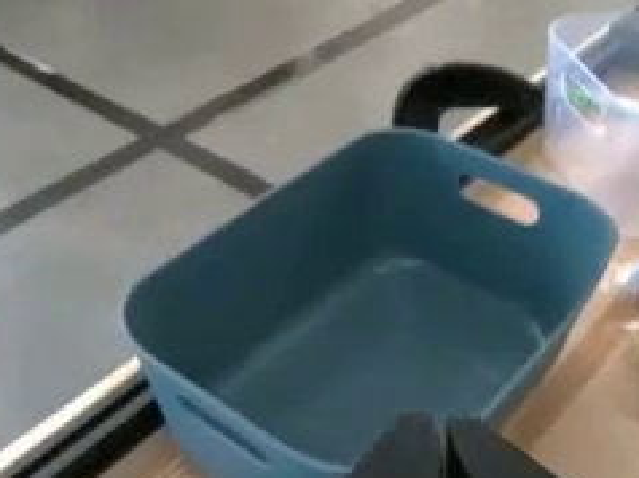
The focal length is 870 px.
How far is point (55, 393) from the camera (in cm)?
154.0
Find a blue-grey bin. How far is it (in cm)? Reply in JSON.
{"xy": [371, 312], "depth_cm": 45.4}
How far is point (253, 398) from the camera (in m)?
0.41
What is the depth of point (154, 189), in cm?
201.0
